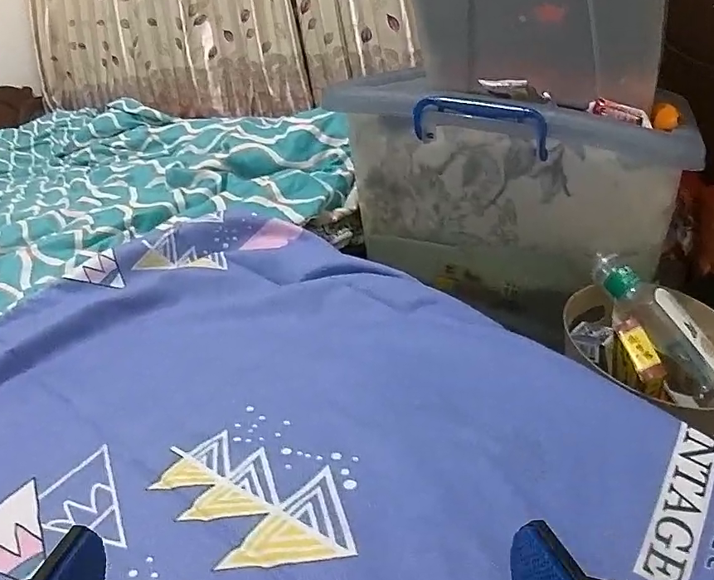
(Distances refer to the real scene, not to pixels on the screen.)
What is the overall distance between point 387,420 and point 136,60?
1.789 meters

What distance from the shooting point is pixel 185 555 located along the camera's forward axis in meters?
0.243

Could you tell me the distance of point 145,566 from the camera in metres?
0.236

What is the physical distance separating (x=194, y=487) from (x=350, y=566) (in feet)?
0.376

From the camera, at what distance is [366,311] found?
0.454m

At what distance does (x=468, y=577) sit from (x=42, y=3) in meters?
2.565

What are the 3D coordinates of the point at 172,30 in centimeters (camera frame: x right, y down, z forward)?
(-57.8, -90.0, 147.5)

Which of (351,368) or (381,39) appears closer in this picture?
(351,368)

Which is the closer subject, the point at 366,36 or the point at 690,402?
the point at 690,402

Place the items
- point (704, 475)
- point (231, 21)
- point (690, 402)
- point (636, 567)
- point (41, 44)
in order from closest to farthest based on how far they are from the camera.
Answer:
point (636, 567) → point (704, 475) → point (690, 402) → point (231, 21) → point (41, 44)

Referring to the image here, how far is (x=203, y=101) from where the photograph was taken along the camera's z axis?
161.2 cm

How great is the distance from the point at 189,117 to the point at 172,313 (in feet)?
4.596

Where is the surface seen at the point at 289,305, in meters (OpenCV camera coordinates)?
(-0.063, 0.014, 0.475)

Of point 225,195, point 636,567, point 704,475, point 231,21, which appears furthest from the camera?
point 231,21

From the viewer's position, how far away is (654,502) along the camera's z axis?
0.254 metres

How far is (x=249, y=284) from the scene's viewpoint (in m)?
0.516

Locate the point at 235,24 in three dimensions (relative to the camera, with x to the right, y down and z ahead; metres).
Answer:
(-0.343, -0.831, 1.384)

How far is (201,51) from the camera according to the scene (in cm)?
150.4

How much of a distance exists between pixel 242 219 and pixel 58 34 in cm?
197.6

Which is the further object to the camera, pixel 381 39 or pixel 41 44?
pixel 41 44

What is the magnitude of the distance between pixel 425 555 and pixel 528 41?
0.546m

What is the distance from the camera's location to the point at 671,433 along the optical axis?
0.975 ft

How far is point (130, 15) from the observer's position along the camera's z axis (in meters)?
1.523
